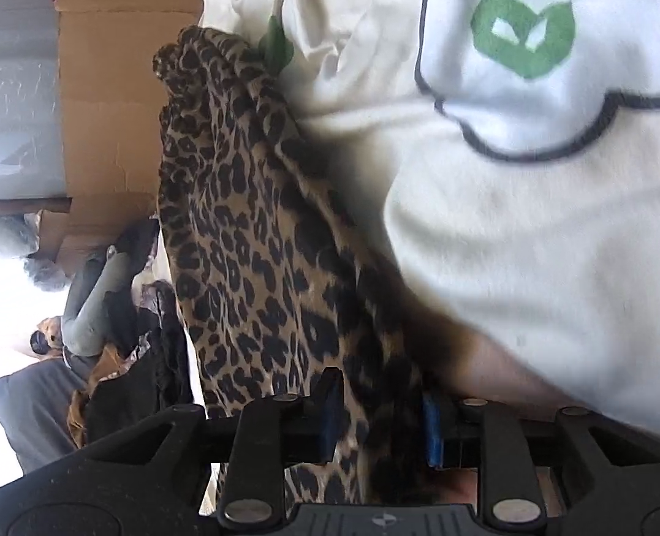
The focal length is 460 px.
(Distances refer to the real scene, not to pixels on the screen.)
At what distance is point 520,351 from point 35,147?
935 millimetres

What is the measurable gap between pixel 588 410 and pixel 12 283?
1225 millimetres

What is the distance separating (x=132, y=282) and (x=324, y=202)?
85.1 centimetres

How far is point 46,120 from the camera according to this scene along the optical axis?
0.694 metres

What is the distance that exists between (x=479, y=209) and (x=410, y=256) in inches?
1.15

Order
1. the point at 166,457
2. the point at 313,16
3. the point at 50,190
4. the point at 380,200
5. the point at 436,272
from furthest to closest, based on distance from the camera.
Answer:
the point at 50,190, the point at 313,16, the point at 380,200, the point at 436,272, the point at 166,457

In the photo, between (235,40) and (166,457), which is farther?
(235,40)

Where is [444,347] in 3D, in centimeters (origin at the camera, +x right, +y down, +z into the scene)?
(3.5, 2.5, 13.7)

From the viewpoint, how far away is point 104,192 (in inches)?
35.67

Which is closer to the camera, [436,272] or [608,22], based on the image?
[608,22]

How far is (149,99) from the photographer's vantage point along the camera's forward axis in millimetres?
676

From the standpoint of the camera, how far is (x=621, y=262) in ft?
0.269

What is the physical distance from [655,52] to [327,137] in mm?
135

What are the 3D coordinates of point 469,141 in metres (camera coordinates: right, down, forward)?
(0.039, -0.037, 0.123)

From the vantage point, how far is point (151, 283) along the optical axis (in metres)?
0.794

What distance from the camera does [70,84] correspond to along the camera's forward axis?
1.952 feet

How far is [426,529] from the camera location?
50mm

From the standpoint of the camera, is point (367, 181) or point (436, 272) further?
point (367, 181)

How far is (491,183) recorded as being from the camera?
11.9cm

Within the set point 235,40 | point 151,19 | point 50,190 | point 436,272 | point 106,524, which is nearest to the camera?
point 106,524

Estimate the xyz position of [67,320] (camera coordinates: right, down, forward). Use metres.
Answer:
(-0.658, 0.125, 0.997)

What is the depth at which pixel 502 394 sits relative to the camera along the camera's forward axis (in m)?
0.120

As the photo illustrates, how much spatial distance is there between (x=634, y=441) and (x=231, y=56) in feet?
0.879
